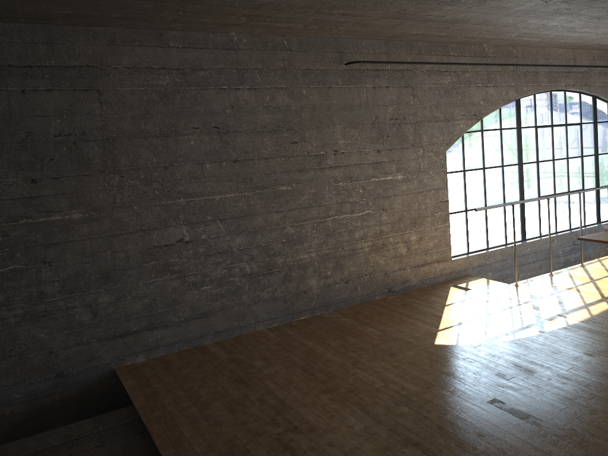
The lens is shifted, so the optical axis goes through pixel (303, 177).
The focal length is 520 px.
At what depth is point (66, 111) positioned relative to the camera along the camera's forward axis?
146 inches

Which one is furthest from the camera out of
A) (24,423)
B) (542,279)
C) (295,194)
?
(542,279)

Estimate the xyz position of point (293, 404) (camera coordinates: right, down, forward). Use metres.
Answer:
(-0.06, 1.38, 3.17)

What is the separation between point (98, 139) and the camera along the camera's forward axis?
3820 mm

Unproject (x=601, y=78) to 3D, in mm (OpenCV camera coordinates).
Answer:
(3921, -1306, 6914)

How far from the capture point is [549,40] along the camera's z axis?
5.79 meters

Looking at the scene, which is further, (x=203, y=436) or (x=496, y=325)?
(x=496, y=325)

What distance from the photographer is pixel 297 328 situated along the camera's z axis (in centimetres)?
448

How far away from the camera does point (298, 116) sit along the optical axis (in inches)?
183

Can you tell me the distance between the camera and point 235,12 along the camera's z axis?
145 inches

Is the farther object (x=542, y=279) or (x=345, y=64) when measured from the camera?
(x=542, y=279)

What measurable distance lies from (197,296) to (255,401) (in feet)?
3.95

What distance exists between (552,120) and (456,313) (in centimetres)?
323

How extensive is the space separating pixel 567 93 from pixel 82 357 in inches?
1159

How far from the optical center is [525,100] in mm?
35977

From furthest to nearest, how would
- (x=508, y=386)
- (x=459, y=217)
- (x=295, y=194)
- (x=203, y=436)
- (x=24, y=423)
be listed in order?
(x=459, y=217) > (x=295, y=194) > (x=24, y=423) > (x=508, y=386) > (x=203, y=436)

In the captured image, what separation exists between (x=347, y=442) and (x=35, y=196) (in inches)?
102

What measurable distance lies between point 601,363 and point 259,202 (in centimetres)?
274

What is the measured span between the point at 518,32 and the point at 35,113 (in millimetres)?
4395

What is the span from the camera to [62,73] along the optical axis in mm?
3692

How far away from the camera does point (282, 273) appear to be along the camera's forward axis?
460 centimetres

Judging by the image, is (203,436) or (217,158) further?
(217,158)

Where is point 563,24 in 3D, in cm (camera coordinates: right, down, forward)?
(244, -144, 493)
